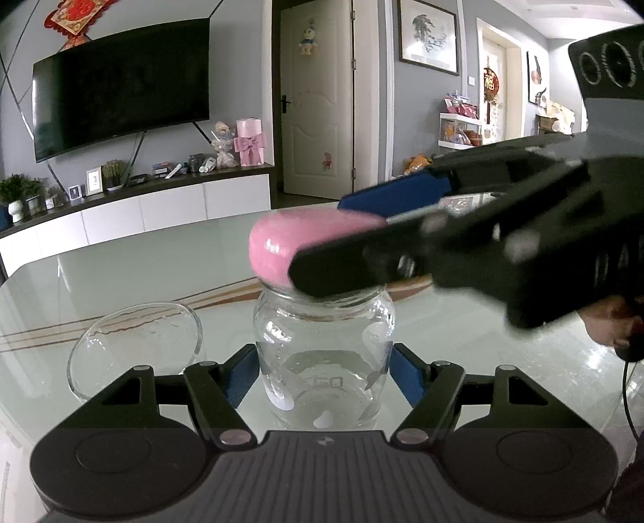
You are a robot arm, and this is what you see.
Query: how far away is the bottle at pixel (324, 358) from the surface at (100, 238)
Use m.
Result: roughly 1.656 metres
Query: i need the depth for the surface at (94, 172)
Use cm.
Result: roughly 128.8 centimetres
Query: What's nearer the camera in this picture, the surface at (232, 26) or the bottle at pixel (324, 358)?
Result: the bottle at pixel (324, 358)
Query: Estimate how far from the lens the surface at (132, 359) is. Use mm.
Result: roughly 203 millimetres
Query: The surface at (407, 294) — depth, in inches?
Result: roughly 13.1 inches
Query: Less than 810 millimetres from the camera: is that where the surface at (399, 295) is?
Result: yes
